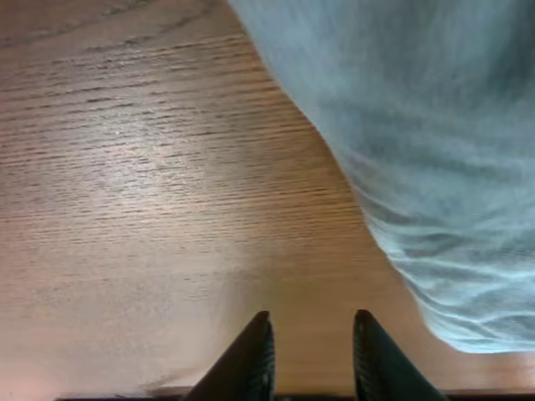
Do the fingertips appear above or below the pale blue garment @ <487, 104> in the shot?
below
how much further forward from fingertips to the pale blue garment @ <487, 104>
0.016 metres
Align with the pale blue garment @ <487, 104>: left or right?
right
